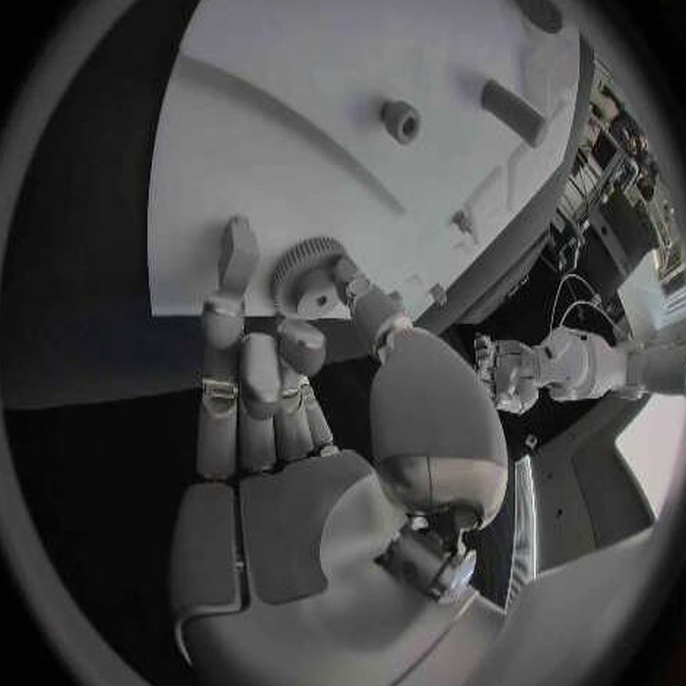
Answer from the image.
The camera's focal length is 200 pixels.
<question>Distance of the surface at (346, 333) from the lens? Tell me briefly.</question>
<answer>I'd estimate 272 millimeters.</answer>
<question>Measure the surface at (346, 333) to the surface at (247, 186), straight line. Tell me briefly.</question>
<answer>roughly 211 millimeters</answer>
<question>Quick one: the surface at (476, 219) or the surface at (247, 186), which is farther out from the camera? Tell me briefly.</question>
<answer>The surface at (476, 219) is more distant.</answer>
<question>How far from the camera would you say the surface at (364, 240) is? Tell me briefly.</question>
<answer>The camera is 138 millimeters from the surface at (364, 240).</answer>
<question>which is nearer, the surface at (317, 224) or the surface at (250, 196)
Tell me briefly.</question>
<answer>The surface at (250, 196) is the nearer one.</answer>
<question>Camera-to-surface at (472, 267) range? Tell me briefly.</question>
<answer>The surface at (472, 267) sits about 325 millimeters away.</answer>
